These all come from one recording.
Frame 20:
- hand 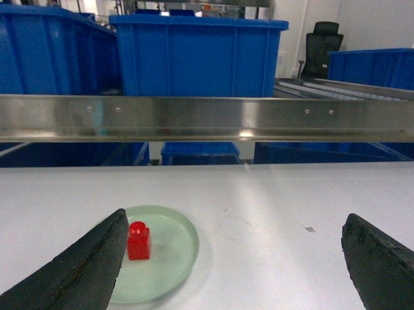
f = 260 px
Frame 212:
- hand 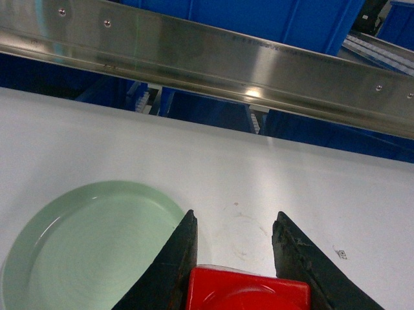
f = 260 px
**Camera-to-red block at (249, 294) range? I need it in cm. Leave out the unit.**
6.6

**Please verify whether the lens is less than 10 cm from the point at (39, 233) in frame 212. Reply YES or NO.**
NO

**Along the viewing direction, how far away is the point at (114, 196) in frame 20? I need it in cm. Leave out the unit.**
52.8

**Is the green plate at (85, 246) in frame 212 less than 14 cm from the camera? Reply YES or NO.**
NO

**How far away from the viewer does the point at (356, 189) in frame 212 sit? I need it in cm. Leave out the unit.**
45.4

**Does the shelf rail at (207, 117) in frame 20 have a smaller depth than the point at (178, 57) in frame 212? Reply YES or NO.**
NO

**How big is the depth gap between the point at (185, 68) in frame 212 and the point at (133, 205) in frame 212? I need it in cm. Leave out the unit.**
5.0

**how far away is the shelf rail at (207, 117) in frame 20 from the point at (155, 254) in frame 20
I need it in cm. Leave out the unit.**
29.3

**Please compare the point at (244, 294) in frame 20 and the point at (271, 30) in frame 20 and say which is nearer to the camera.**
point at (244, 294) in frame 20

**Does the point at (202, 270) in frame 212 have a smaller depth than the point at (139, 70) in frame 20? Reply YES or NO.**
YES

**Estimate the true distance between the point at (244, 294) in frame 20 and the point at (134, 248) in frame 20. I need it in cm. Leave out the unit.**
16.6

